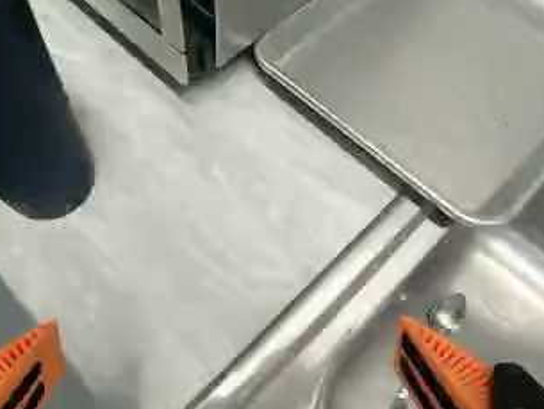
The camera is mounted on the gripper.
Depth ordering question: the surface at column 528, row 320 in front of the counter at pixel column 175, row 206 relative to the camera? No.
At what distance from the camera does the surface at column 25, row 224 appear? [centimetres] It's about 29.6 cm away.
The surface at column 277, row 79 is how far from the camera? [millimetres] It's about 350 mm away.
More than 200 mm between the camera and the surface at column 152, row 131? Yes.
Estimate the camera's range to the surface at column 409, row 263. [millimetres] About 309 mm from the camera.
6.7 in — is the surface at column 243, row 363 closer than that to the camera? No.
